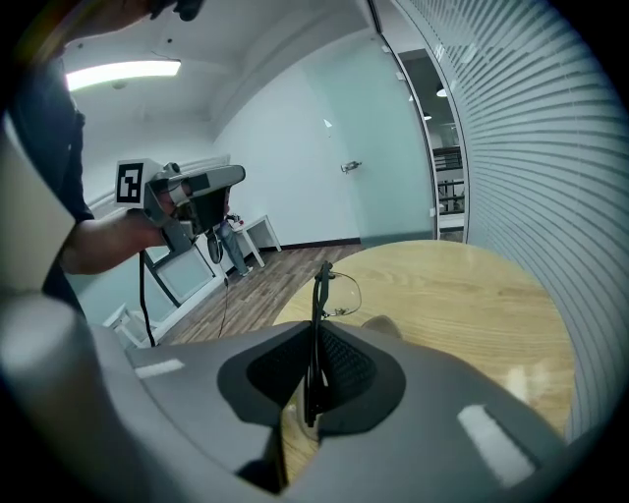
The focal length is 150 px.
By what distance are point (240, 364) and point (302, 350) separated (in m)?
0.050

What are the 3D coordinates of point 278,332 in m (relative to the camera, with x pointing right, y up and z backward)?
(-0.023, -0.052, -0.084)

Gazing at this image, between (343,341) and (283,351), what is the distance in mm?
34

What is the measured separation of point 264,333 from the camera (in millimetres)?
81

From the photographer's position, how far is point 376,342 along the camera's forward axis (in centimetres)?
7.0

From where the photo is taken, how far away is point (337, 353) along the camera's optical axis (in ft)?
0.262

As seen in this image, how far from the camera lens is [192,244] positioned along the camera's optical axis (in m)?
0.196

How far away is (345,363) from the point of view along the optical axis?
0.237 feet

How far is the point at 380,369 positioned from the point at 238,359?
0.061 meters

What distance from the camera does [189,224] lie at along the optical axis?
182 millimetres

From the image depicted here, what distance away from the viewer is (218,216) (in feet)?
0.741

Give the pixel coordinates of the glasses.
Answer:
(341, 294)

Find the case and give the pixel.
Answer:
(386, 325)

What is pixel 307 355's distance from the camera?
94mm

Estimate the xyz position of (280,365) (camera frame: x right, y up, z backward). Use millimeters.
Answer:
(-19, -65, -69)
